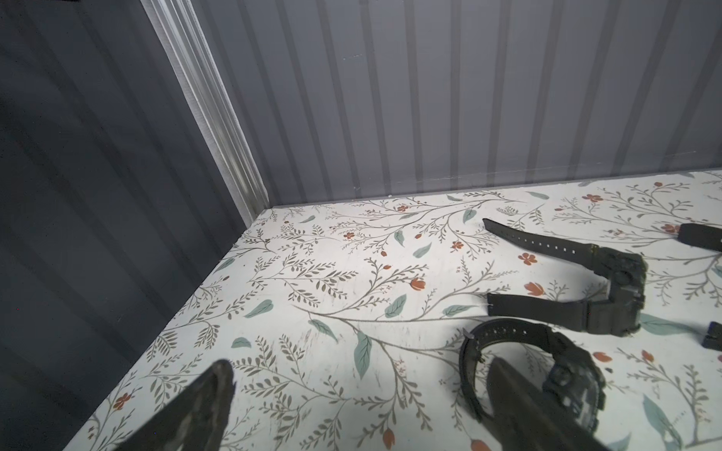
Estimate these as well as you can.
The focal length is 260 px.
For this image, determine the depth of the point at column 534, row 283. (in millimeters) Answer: 251mm
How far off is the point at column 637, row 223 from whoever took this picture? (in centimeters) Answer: 28.6cm
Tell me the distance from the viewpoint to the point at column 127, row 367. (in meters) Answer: 0.297m
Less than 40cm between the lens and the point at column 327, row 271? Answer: yes
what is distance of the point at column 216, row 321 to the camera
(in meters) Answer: 0.286m
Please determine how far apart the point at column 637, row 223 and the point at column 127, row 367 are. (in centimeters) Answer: 59.1cm
